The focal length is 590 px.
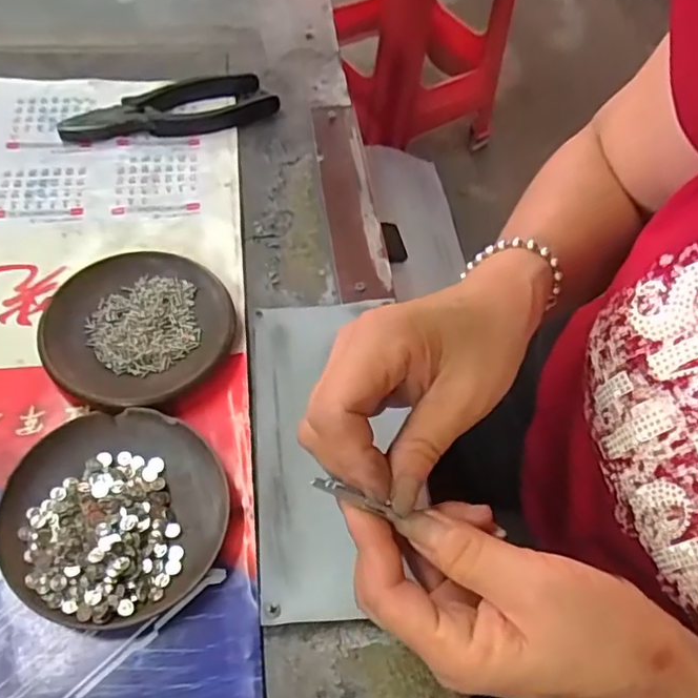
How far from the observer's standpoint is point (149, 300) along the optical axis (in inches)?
15.03

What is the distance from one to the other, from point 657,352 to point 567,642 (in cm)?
13.2

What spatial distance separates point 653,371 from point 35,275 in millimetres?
372

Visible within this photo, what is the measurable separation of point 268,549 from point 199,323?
0.496 ft

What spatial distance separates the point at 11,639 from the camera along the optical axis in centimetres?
26.6

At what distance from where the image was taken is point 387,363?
225mm

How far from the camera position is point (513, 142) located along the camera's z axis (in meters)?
1.649

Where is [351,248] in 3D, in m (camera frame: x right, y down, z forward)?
(0.001, -0.067, 0.435)

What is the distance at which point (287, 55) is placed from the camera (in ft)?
1.854

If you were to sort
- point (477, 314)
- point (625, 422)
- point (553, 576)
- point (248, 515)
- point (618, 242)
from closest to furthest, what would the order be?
point (553, 576), point (477, 314), point (625, 422), point (248, 515), point (618, 242)

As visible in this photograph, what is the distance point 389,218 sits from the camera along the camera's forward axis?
50.04 inches

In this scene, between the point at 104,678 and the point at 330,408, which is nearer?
the point at 330,408

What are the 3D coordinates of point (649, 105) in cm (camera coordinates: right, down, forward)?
(16.6, -13.1, 36.1)

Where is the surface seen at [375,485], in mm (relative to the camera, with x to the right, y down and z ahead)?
(10, 53, 221)

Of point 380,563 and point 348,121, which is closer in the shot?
point 380,563

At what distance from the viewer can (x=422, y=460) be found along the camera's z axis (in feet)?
0.771

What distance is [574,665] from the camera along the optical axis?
0.634 feet

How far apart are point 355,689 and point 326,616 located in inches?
1.46

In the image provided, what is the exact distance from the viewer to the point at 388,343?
0.750 feet

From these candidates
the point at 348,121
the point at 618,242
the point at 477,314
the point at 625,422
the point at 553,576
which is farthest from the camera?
the point at 348,121

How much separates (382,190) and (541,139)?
2.058ft

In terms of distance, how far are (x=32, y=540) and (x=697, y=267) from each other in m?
0.329

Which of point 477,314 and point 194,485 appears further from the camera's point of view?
point 194,485
